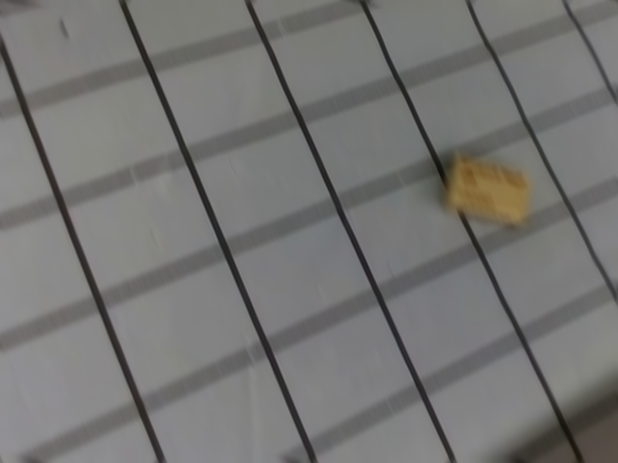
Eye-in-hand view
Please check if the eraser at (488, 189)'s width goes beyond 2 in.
No.
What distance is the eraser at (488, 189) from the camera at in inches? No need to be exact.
13
